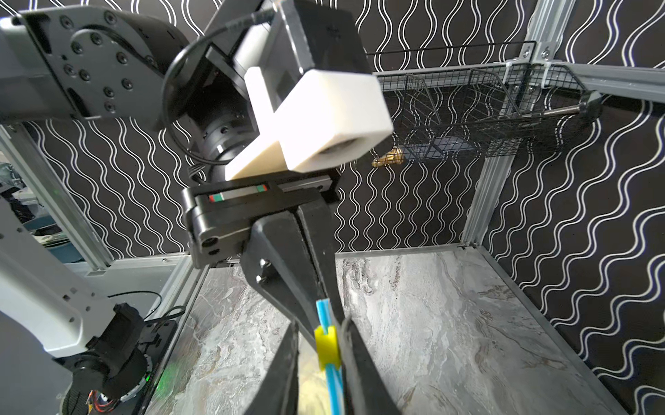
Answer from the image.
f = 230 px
Estimate the straight-line distance from the gripper tips to the yellow slider @ [326, 347]. Report lengths in millimeters.
Distance is 9 millimetres.

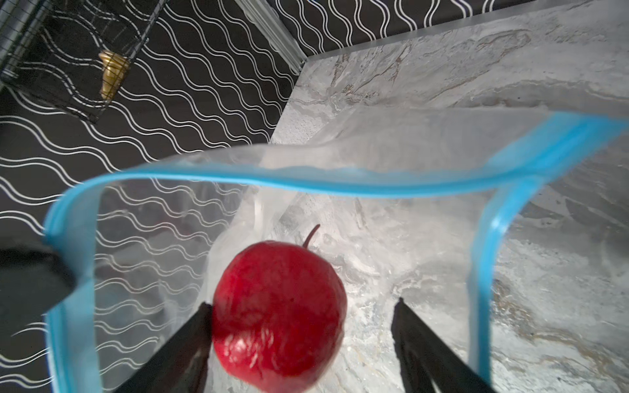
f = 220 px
Estimate the straight-line distance from the gripper tips to the red fruit @ [279, 306]. Report lengths in millimeters.
Distance is 20 millimetres.

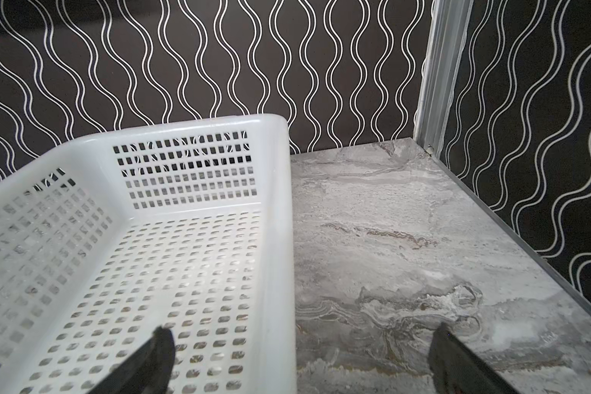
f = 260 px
Estimate the straight-line distance from the gripper tips to the white perforated basket @ [186, 128]. Report lengths in millimeters.
Distance is 265 millimetres.

